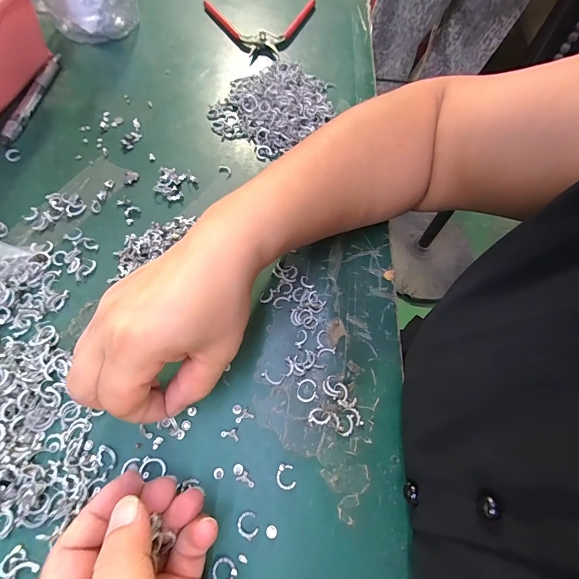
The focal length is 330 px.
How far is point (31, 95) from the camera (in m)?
0.34
